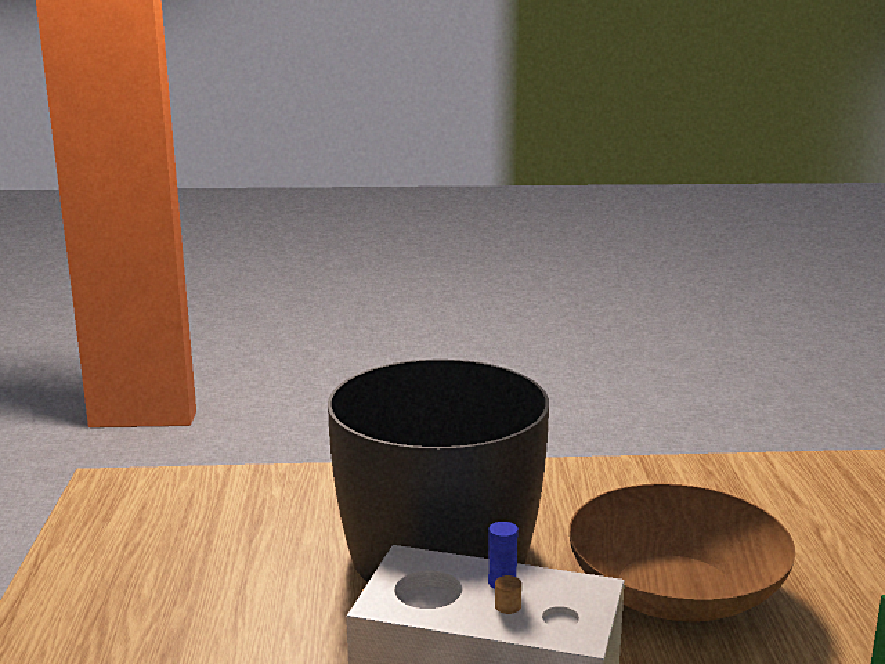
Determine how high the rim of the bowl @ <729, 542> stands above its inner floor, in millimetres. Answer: 45
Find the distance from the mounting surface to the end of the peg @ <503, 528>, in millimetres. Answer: 42
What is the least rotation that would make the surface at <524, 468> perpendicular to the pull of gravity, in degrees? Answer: 88
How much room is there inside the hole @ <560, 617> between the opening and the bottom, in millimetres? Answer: 5
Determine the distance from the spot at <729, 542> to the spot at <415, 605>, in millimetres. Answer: 296
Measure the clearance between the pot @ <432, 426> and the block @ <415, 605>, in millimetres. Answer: 29
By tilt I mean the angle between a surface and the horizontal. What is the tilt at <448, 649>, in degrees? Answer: 90
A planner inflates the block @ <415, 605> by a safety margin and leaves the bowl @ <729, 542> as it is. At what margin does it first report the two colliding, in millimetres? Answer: 27
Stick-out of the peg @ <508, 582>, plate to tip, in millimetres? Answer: 18
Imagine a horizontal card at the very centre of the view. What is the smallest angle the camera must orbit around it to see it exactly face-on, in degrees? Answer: 70
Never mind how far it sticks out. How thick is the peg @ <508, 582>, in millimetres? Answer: 17
